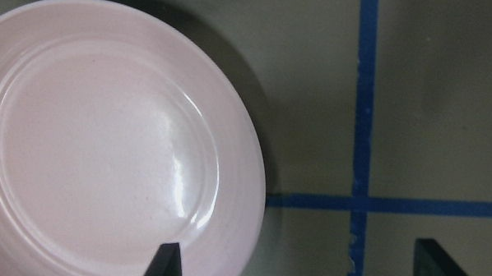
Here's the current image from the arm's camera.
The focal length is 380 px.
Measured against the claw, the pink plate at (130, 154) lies left.
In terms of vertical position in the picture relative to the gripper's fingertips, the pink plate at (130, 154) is further up.
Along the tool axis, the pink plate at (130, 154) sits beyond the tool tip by 80 millimetres.
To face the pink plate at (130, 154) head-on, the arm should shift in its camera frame up.
